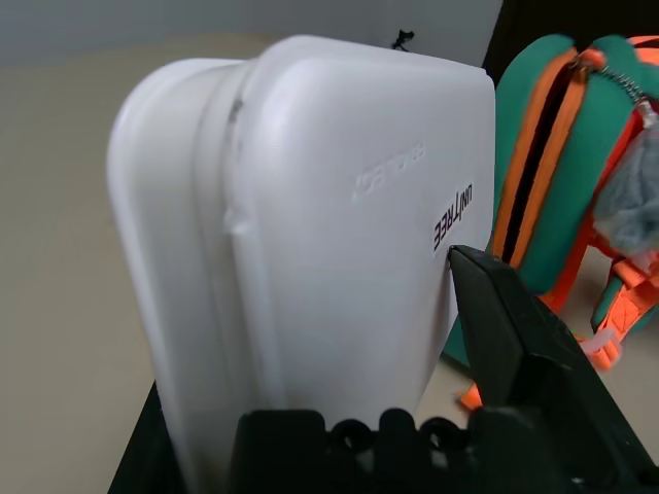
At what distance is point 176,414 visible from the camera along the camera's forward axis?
0.076 metres

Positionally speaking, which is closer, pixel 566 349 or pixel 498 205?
pixel 566 349

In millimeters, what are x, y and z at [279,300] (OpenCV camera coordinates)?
(-8, 8, 66)

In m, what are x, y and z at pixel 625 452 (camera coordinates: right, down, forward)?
(0.045, 0.031, 0.062)

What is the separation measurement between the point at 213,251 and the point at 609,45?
1.089ft

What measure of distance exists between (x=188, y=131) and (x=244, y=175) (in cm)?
1.3

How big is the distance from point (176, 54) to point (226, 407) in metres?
0.984

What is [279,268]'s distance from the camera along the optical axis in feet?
0.214

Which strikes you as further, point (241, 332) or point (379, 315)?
point (379, 315)

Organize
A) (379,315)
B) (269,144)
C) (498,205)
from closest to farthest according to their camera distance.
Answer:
(269,144) → (379,315) → (498,205)

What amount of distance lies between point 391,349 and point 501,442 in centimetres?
4.4

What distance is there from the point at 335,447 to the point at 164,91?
0.065m

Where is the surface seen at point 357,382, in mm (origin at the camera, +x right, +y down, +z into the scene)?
(6, 29, 88)

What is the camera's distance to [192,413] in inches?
2.98

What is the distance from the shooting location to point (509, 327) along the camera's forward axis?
0.279 feet

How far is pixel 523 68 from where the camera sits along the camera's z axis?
0.284 meters

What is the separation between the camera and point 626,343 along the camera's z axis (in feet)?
1.347

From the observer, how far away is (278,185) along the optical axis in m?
0.063

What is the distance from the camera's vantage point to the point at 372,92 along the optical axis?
83mm

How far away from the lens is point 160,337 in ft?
0.241

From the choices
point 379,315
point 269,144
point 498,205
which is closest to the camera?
point 269,144

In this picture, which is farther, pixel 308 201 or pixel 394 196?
pixel 394 196
